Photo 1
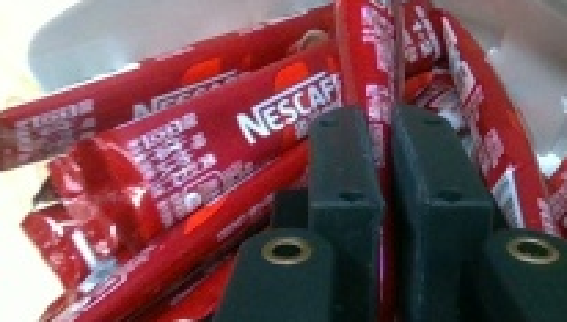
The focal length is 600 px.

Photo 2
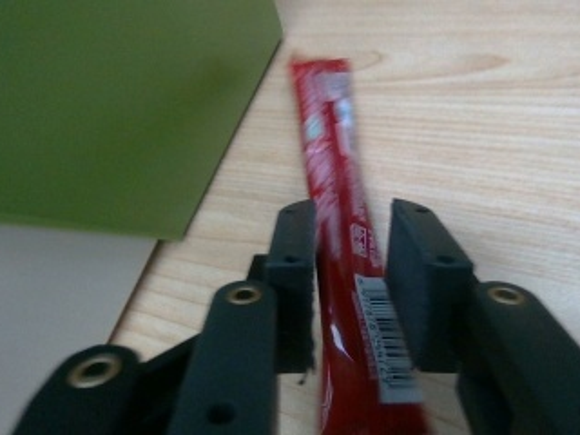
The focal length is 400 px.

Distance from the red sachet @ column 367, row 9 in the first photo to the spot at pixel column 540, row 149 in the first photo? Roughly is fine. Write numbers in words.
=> twelve centimetres
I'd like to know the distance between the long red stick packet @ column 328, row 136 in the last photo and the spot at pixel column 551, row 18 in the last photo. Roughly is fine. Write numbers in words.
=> twelve centimetres
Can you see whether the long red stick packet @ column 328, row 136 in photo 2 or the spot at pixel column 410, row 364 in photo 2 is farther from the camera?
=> the long red stick packet @ column 328, row 136 in photo 2
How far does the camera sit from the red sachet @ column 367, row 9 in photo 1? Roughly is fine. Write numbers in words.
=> thirteen centimetres
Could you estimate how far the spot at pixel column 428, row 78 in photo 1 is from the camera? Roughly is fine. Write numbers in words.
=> nineteen centimetres
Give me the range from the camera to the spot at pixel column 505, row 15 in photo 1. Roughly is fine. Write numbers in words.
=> nineteen centimetres
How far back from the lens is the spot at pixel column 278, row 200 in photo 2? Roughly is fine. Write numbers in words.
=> fifteen centimetres
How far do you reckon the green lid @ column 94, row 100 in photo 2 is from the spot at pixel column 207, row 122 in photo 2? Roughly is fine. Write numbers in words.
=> five centimetres
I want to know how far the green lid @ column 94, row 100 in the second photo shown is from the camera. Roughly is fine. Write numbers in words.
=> ten centimetres
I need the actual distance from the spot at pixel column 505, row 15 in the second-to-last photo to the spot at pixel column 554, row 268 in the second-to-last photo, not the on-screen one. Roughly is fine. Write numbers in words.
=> fourteen centimetres
